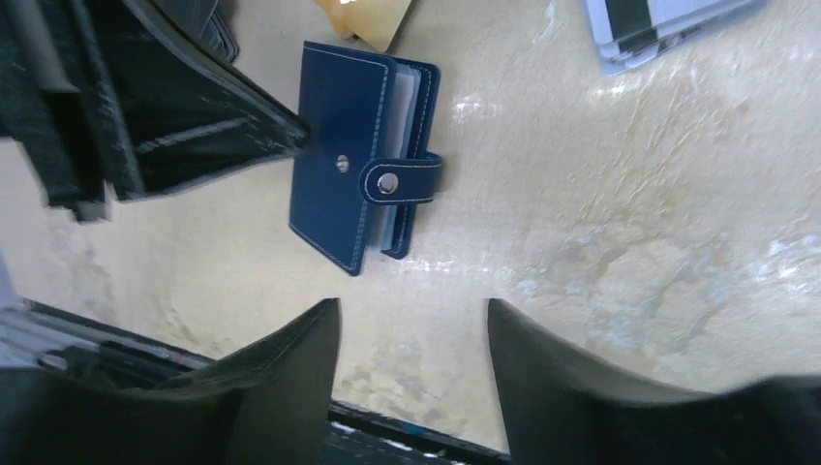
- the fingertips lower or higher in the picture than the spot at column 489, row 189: Lower.
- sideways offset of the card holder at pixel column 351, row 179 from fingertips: 1.1in to the left.
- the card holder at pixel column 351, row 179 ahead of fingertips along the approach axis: 2.9in.
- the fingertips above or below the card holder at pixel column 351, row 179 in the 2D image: Below.
